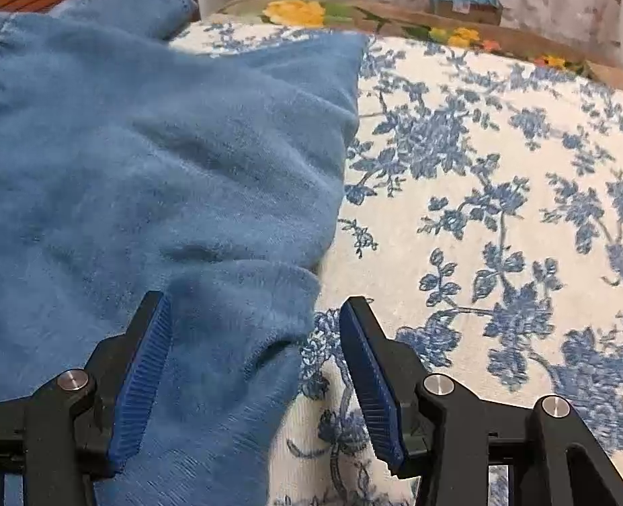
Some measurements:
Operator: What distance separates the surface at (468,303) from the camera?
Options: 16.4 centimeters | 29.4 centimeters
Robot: 16.4 centimeters
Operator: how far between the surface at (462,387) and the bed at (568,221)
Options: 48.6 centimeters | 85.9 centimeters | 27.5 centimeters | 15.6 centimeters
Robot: 15.6 centimeters
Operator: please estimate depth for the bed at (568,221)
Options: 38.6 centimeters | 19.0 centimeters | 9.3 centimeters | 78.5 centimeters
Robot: 19.0 centimeters
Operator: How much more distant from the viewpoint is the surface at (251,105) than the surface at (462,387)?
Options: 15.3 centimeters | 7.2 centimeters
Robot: 7.2 centimeters
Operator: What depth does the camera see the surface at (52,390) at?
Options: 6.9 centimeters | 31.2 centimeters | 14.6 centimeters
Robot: 6.9 centimeters
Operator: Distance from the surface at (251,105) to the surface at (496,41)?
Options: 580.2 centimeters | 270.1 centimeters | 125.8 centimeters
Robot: 125.8 centimeters
